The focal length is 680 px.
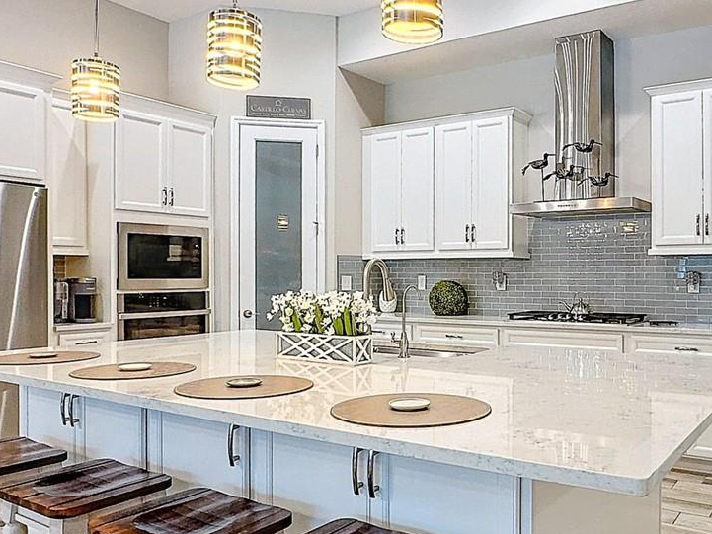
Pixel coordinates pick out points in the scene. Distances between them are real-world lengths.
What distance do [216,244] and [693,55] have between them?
11.9 ft

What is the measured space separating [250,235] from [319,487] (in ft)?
11.8

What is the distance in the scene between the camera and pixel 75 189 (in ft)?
15.2

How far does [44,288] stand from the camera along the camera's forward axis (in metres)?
4.32

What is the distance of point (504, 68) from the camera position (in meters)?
5.12

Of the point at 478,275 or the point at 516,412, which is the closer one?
the point at 516,412

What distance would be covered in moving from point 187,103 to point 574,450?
16.3ft

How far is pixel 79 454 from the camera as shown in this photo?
8.70 feet

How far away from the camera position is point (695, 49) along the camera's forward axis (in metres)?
4.22

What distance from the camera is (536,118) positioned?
4.90 meters

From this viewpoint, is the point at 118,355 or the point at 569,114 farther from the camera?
the point at 569,114

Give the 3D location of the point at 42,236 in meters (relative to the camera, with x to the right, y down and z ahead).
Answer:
(-1.78, -0.18, 4.35)

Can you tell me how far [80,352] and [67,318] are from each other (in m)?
1.87

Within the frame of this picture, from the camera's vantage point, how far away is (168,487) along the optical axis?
6.96 feet

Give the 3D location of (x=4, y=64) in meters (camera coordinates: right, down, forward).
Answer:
(-1.91, -1.13, 4.21)

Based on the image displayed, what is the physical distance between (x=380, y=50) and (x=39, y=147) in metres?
2.30

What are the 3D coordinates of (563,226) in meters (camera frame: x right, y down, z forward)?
(1.53, -0.29, 4.78)

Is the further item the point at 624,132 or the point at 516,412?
the point at 624,132

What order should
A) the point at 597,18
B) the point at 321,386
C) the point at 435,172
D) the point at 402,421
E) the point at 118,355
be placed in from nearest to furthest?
the point at 402,421 → the point at 321,386 → the point at 118,355 → the point at 597,18 → the point at 435,172

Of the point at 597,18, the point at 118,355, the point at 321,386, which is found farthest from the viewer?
the point at 597,18

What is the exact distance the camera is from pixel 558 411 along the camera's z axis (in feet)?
4.96

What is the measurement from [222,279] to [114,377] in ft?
10.3

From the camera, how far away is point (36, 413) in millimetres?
2908
